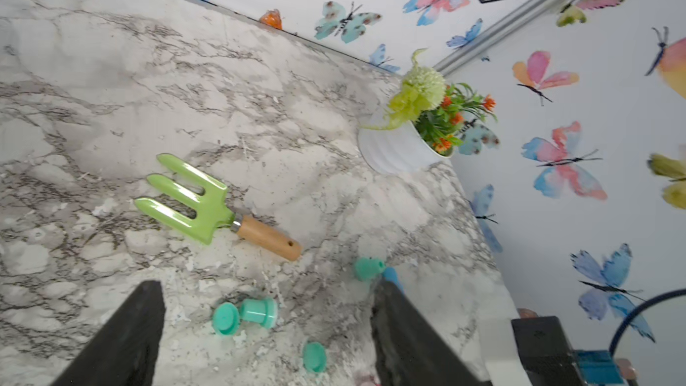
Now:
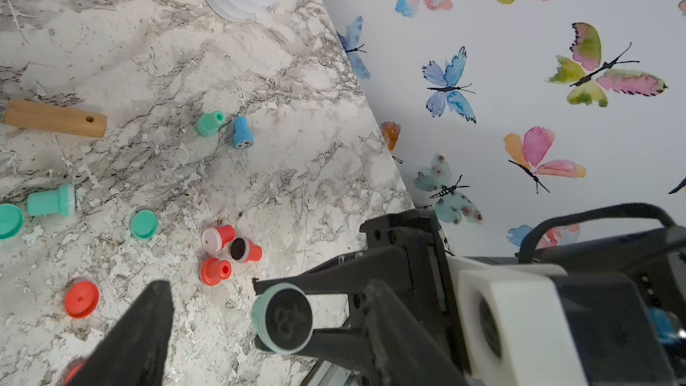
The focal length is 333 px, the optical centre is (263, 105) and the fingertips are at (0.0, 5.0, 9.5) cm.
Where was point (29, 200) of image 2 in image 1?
[244, 304]
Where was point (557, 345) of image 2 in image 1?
out of view
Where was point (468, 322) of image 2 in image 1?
out of view
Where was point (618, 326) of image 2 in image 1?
out of view
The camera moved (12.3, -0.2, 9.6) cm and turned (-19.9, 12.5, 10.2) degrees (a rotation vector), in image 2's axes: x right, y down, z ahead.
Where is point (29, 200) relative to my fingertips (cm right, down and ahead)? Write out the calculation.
Match in image 1: (244, 304)
Lens distortion: small
With the camera's turn undone = (244, 304) rotated by (19.9, -12.5, -10.2) degrees = (199, 179)
Parallax in x = 199 - 29 = 170 px
Pixels from centre = 199 - 263 = -64 px
Depth = (focal length · move right - pixels from centre · move ahead) / parallax = (333 · 12.3 - (-64) · 9.6) / 170 = (4095.9 - (-614.4)) / 170 = 4710.3 / 170 = 27.7 cm
Right of the camera ≈ -19.6 cm
Down from the camera ≈ 7.4 cm
From the fingertips = (right, down, depth) - fingertips = (-19.6, 7.4, 27.7) - (0.0, 5.0, 9.5) = (-19.6, 2.4, 18.2) cm
Between the fingers? no
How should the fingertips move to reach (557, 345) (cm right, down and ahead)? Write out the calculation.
Match in image 1: out of view, so can't triangulate
Depth ≈ 9.3 cm
Right of the camera ≈ 8.3 cm
Down from the camera ≈ 6.3 cm
From the fingertips = (right, down, depth) - fingertips = (8.3, 6.3, 9.3) - (0.0, 5.0, 9.5) = (8.3, 1.3, -0.2) cm
Between the fingers? no
